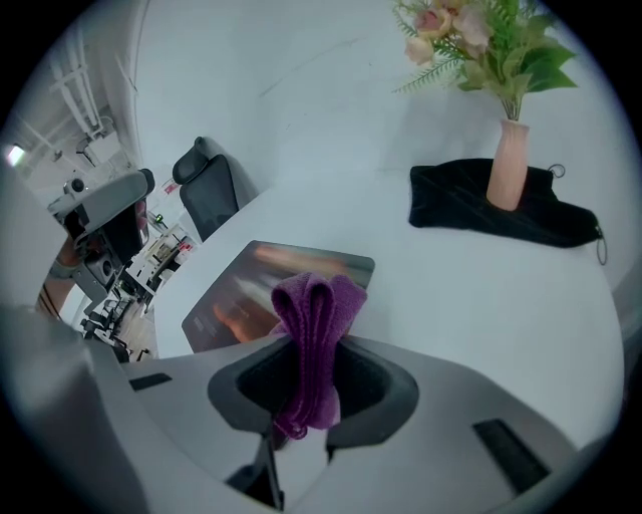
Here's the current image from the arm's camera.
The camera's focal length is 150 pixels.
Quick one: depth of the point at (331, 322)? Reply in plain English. It's roughly 0.095 m from the lens.
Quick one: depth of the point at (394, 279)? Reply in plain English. It's roughly 0.148 m from the lens.
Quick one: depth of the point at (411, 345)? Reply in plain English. It's roughly 0.104 m from the lens.
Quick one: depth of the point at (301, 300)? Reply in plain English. It's roughly 0.097 m from the lens.
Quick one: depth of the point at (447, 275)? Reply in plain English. It's roughly 0.130 m from the lens.
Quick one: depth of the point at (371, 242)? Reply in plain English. It's roughly 0.192 m from the lens.
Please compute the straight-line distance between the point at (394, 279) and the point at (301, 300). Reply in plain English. It comes to 0.104 m.
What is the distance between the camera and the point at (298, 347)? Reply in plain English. Maybe 0.090 m.
